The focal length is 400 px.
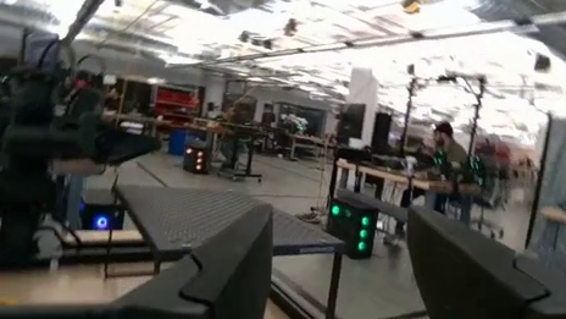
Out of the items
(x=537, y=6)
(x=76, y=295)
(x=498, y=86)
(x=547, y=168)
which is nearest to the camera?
(x=76, y=295)

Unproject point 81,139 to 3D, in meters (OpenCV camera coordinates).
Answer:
(-0.274, -0.027, 0.557)

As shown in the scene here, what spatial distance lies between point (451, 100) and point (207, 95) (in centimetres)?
306.7

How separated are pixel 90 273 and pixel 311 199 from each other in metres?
4.305

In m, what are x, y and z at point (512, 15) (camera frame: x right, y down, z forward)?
(2.283, -1.429, 3.759)

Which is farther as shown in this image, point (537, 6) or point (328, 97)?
point (328, 97)

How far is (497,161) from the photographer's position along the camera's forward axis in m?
4.314

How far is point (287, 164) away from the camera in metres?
5.304

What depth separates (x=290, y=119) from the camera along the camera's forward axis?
17.233 feet

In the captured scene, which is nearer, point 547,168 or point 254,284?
point 254,284

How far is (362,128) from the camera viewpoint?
4.203m

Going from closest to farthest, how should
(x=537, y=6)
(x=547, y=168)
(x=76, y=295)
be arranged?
(x=76, y=295), (x=537, y=6), (x=547, y=168)

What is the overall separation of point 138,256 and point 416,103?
438.3cm

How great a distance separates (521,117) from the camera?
441.5cm

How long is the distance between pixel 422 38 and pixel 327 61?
1.252m

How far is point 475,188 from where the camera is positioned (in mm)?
3508

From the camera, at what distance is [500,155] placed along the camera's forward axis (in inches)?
170.72

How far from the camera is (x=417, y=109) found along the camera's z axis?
4629mm

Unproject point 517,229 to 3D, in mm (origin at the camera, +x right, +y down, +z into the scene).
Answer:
(2759, 817, 4479)

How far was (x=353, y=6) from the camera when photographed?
15.600 ft

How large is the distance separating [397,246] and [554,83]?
2.571 meters

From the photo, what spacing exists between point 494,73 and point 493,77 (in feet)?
0.145

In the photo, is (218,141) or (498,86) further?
(218,141)
